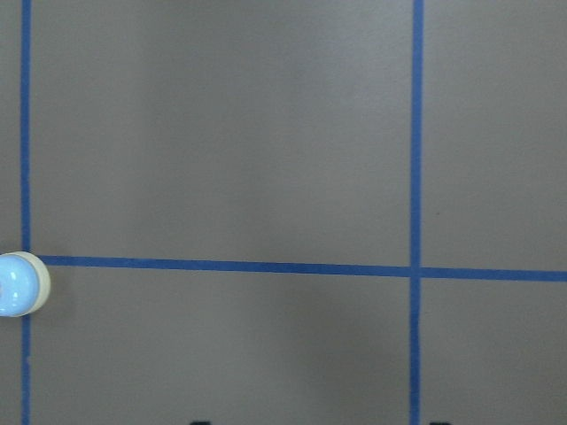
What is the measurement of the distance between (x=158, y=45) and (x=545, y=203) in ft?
1.335

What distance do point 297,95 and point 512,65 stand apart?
0.673ft

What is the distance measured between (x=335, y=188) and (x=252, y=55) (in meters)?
0.155

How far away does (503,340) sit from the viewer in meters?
0.387

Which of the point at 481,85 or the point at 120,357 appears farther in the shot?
the point at 120,357

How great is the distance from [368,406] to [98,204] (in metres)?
0.337

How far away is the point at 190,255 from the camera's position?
1.346 ft

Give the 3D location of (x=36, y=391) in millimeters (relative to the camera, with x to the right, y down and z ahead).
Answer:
(-257, 189, 423)

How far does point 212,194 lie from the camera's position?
0.408 metres

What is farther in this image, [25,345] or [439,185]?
[25,345]

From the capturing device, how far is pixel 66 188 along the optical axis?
420 mm

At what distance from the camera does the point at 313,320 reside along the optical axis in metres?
0.401

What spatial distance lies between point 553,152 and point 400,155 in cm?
14.2

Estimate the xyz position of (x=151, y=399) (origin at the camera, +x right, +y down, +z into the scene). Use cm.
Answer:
(-13.3, 19.2, 41.4)

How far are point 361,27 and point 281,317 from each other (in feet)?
0.967

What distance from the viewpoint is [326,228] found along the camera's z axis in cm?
40.0

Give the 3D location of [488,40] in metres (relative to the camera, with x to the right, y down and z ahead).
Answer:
(0.195, -0.162, 0.387)

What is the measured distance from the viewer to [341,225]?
1.308ft

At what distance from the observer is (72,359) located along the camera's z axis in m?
0.420

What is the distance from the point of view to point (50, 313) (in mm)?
422
